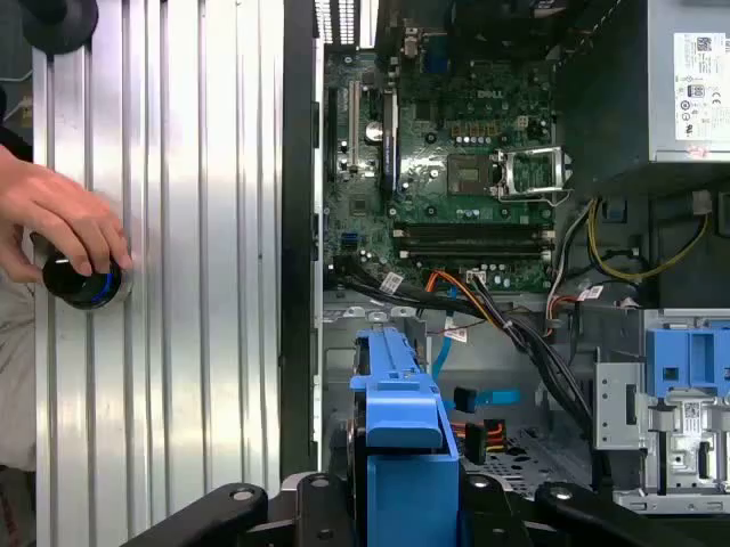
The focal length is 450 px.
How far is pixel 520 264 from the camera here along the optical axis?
0.459 metres

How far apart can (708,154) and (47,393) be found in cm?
63.2

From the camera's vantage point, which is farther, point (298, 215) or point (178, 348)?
point (178, 348)

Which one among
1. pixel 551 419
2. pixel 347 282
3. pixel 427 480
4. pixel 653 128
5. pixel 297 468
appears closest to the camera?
pixel 427 480

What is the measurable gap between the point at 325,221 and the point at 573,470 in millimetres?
313

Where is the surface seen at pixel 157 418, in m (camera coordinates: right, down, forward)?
(-0.213, 0.147, 0.470)

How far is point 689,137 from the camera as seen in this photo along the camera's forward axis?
322 mm

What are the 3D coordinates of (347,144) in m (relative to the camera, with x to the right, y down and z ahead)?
(-0.015, -0.134, 0.452)

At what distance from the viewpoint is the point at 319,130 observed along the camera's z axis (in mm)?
309

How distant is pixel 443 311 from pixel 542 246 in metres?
0.118

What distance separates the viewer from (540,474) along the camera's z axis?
369 mm

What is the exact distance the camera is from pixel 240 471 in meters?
0.470

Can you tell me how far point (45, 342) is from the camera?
1.537 ft

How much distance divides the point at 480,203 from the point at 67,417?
48.2cm

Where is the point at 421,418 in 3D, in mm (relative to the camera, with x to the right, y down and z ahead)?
(14, 34, 110)

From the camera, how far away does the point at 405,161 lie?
459 millimetres

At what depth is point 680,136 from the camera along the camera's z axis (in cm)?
32.2

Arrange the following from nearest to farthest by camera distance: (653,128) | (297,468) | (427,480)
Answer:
1. (427,480)
2. (297,468)
3. (653,128)

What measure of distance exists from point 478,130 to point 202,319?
34.5 cm

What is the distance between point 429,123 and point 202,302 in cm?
29.9

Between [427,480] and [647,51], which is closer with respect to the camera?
[427,480]

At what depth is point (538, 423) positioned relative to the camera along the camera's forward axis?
1.549ft
